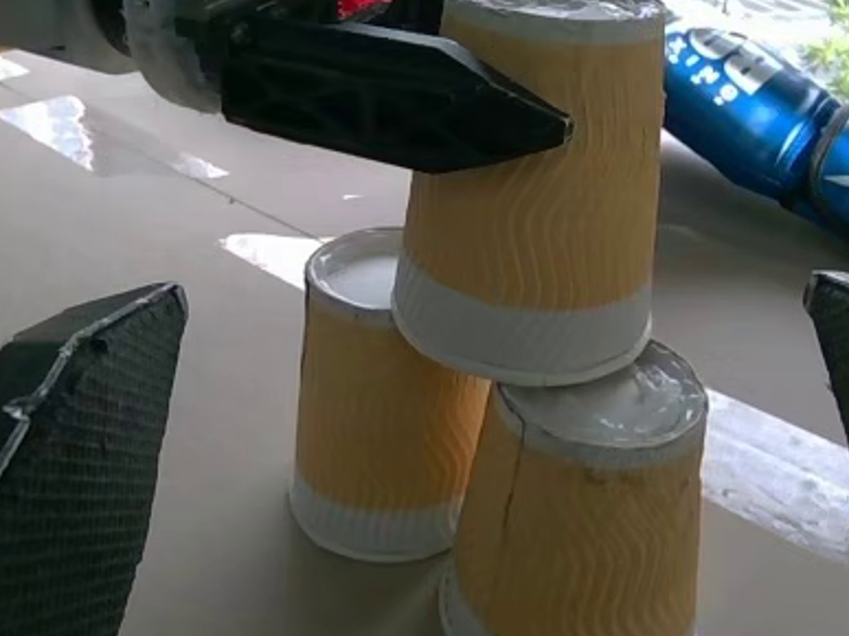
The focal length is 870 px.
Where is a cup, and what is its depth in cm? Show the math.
Pixel: (567, 602)
Endpoints: (459, 529), (698, 539)
Apparent size = sqrt((698 - 459)^2 + (539 - 529)^2) = 239 px
Real size: about 6.0 cm
Depth = focal length * real size / apparent size = 870 * 6.0 / 239 = 21.8 cm
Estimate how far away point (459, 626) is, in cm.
22.7
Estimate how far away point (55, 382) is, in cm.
7.0
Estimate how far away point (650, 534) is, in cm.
20.2
